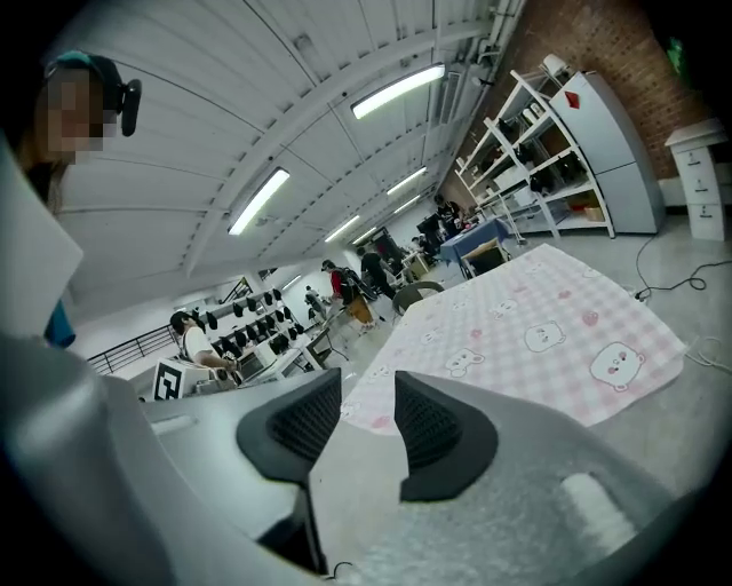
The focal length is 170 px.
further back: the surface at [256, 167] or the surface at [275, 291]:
the surface at [275, 291]
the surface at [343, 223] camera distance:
4.5 metres
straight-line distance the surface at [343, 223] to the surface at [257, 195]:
3.0 metres
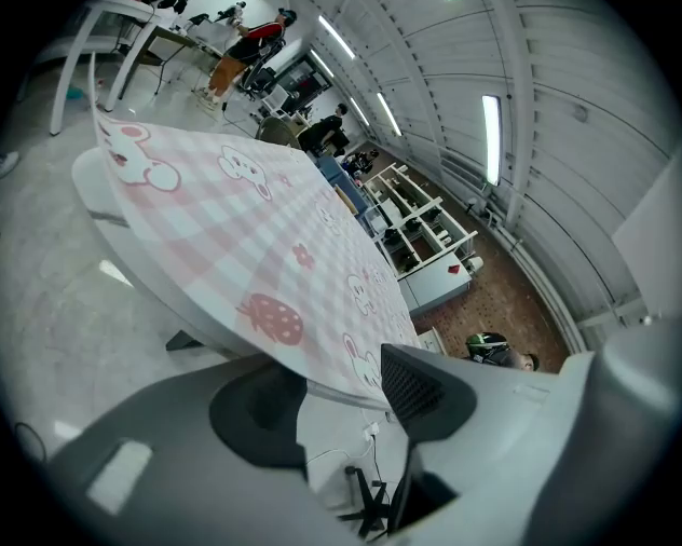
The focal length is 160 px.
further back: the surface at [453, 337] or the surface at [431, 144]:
the surface at [431, 144]
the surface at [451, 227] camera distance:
2.4 metres
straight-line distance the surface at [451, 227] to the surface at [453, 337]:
1.8 metres
